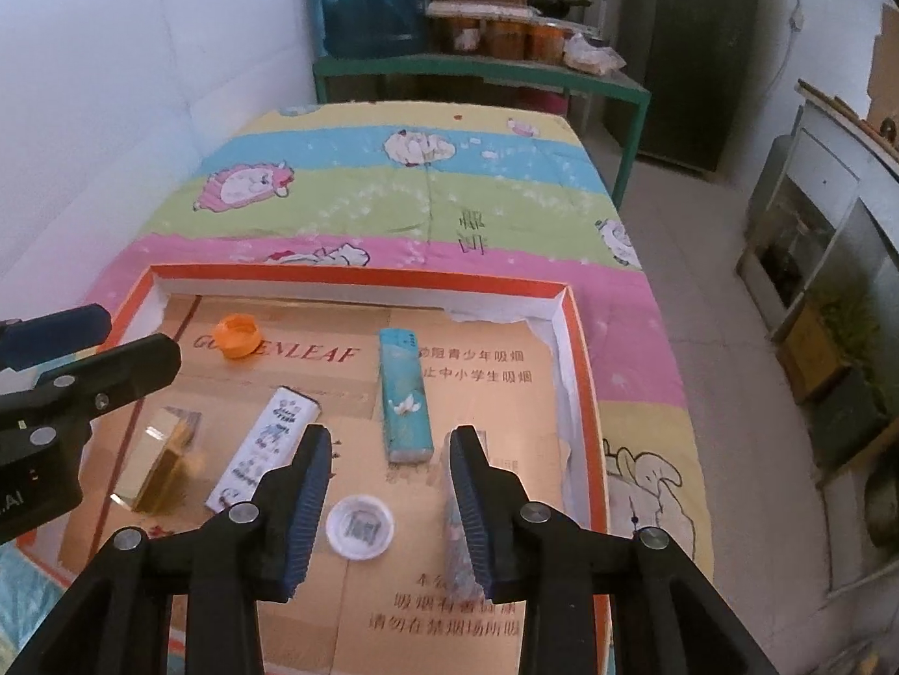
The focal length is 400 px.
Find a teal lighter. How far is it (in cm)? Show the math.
Location: (405, 395)
Edge pixels: (381, 399), (425, 392)
Apparent size = √((425 − 381)² + (399 − 392)²) = 45 px
Real size ≈ 2.3 cm
Distance = focal length × real size ÷ apparent size = 400 × 2.3 ÷ 45 = 20.4 cm
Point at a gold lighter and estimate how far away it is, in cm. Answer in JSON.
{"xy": [161, 463], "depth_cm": 18.1}
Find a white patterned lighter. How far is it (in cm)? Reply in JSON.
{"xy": [265, 447], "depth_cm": 18.8}
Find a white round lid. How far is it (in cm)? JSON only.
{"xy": [360, 528], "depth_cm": 16.8}
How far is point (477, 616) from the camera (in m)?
0.145
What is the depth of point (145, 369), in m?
0.114
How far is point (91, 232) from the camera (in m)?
0.305
